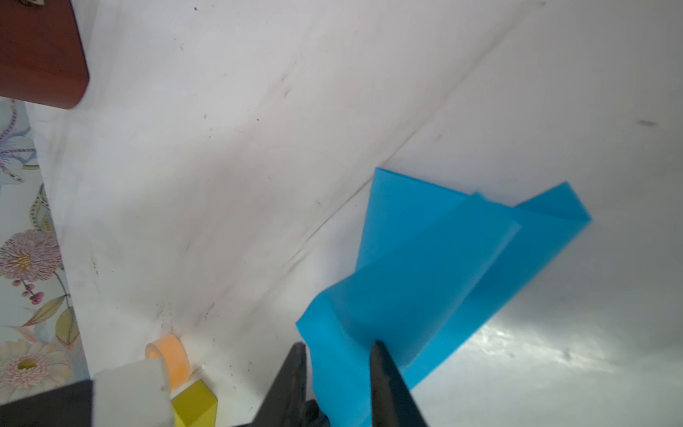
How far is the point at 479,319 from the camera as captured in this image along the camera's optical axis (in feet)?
0.378

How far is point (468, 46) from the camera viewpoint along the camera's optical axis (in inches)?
3.93

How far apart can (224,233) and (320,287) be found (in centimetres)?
8.9

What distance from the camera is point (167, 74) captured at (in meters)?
0.205

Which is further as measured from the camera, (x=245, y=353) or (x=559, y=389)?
(x=245, y=353)

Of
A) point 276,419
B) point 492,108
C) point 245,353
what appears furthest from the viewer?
point 245,353

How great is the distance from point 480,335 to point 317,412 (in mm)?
111

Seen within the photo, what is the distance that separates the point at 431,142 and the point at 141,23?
0.843ft

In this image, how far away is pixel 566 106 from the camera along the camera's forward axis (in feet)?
0.292

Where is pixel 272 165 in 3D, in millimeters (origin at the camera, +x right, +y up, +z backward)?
(-42, 27, -161)

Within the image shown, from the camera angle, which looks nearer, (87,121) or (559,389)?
(559,389)

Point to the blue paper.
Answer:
(439, 276)

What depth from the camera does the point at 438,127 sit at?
11.0cm

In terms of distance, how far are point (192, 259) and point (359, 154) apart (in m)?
0.181

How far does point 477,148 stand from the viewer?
0.343ft

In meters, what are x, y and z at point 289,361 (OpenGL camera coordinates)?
(-0.016, -0.042, -0.083)

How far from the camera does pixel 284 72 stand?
0.477 feet

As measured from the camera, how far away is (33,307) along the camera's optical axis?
1.603 ft
